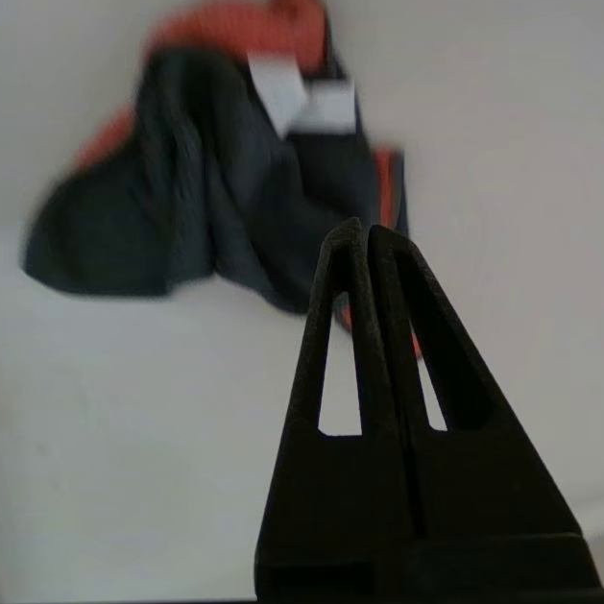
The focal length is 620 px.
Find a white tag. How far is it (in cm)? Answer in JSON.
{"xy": [275, 68], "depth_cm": 27.4}
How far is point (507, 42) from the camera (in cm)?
30.9
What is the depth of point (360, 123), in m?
0.304
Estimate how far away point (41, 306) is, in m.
0.300
